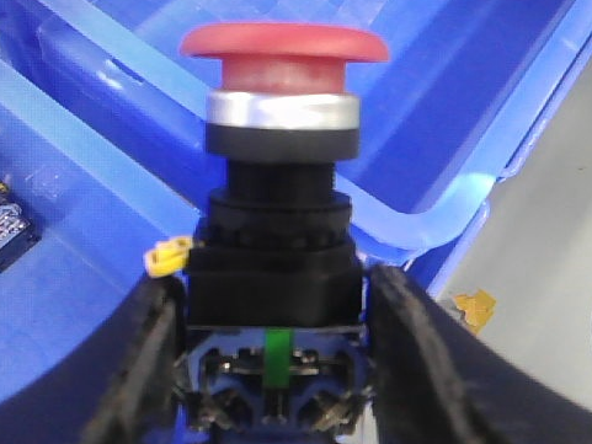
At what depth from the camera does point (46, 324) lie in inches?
14.40

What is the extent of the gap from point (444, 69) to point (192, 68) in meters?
0.208

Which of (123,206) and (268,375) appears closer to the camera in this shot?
(268,375)

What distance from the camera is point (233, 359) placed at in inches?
4.37

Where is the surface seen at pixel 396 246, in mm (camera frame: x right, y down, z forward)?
(40, 10, 246)

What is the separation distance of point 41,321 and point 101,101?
14.3 centimetres

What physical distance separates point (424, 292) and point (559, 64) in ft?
0.754

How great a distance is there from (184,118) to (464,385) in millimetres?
223

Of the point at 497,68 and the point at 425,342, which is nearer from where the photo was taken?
the point at 425,342

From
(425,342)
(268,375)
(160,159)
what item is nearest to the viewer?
(425,342)

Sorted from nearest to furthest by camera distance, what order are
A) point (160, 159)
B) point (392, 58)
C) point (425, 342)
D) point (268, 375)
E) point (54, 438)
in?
point (54, 438) < point (425, 342) < point (268, 375) < point (160, 159) < point (392, 58)

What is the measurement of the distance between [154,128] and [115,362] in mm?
223

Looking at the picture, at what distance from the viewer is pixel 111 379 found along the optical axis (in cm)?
7.8

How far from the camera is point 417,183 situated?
45.6cm

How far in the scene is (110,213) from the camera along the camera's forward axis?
0.263m

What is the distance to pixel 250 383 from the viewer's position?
0.112 meters

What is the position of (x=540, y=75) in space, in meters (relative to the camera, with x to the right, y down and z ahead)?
(0.116, -0.069, 0.287)

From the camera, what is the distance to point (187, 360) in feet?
0.364

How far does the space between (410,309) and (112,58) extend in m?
0.213

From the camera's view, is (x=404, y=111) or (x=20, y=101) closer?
(x=20, y=101)

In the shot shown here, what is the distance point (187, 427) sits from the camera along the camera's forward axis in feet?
0.375

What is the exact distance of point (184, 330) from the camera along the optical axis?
0.112 m

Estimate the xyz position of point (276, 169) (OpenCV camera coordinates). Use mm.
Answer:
(-3, -9, 103)
